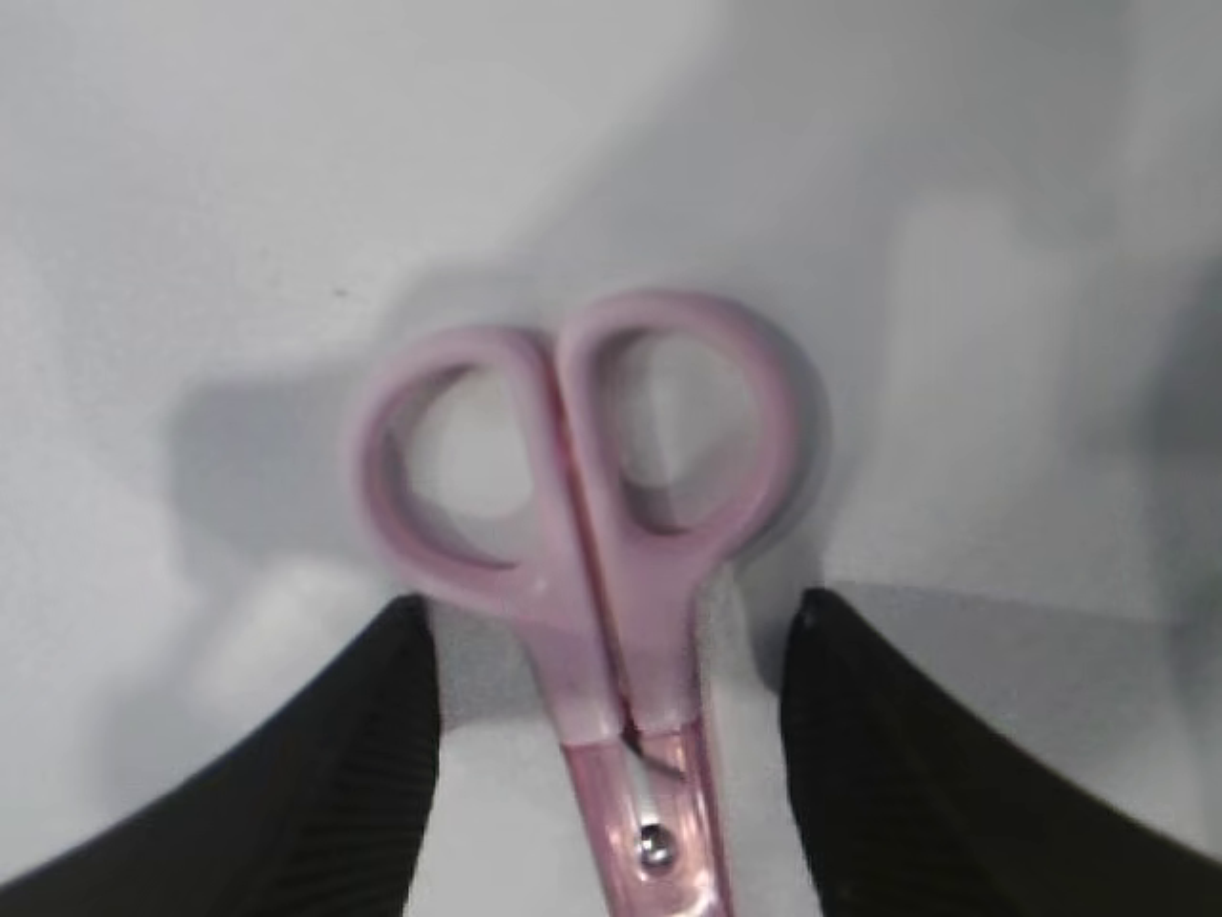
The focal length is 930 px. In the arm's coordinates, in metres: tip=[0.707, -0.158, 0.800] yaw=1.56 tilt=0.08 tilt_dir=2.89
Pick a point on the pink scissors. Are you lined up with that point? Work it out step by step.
Pink scissors: pixel (585, 478)
Spot straight below the gripper: (606, 618)
Gap right in the picture ≈ -0.002 m
Gap up in the picture ≈ 0.020 m
Picture right, in the arm's axes = (cos(yaw), sin(yaw)) = (cos(1.56), sin(1.56)) = (0.011, 1.000)
Picture up, in the arm's axes = (-sin(yaw), cos(yaw)) = (-1.000, 0.011)
Move = gap right × picture right + gap up × picture up = -0.002 × (0.011, 1.000) + 0.020 × (-1.000, 0.011) = (-0.020, -0.002) m
New position = tip + move = (0.707, -0.158) + (-0.020, -0.002) = (0.687, -0.160) m
Distance to move = √((-0.020)² + (-0.002)²) = 0.02010 m
Lined up (within 0.02 m)? 0.02010 ≥ 0.02, so no
